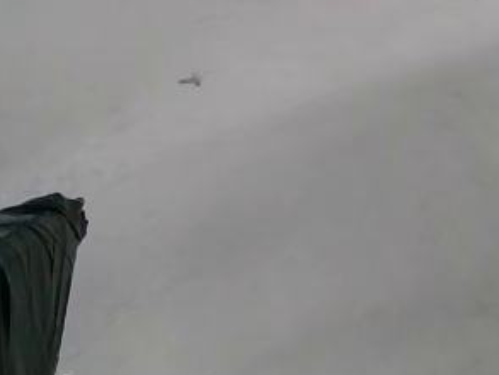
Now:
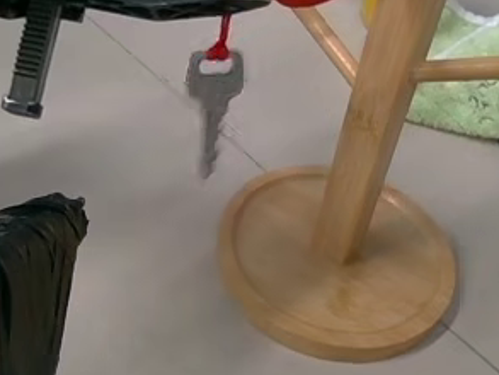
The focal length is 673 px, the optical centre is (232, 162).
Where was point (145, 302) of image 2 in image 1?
[455, 62]
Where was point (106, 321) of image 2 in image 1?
[404, 77]
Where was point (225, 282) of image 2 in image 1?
out of view
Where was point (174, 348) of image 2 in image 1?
[492, 116]
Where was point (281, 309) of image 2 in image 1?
out of view
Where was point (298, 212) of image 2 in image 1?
out of view
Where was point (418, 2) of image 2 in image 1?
out of view
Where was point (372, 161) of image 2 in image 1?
out of view
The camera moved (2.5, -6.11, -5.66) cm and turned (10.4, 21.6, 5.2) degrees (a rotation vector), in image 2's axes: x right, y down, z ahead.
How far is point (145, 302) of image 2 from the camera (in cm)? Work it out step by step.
Match in image 1: (455, 62)
Lens distortion: small
With the camera's turn undone = (455, 62) rotated by (-10.4, -21.6, -5.2) degrees = (188, 181)
Parallax in y = 181 - 302 = -121 px
Pixels from centre = 181 - 162 = 19 px
Depth = (focal length · move down - pixels from centre · move ahead) / parallax = (673 · (-6.11) - 19 · (-5.66)) / (-121) = (-4112.03 - (-107.54)) / (-121) = -4004.49 / (-121) = 33.1 cm
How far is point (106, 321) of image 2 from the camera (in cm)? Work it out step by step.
Match in image 1: (404, 77)
Lens distortion: small
With the camera's turn undone = (404, 77) rotated by (-10.4, -21.6, -5.2) degrees = (143, 198)
Parallax in y = 198 - 321 = -123 px
Pixels from centre = 198 - 162 = 36 px
Depth = (focal length · move down - pixels from centre · move ahead) / parallax = (673 · (-6.11) - 36 · (-5.66)) / (-123) = (-4112.03 - (-203.76)) / (-123) = -3908.27 / (-123) = 31.8 cm
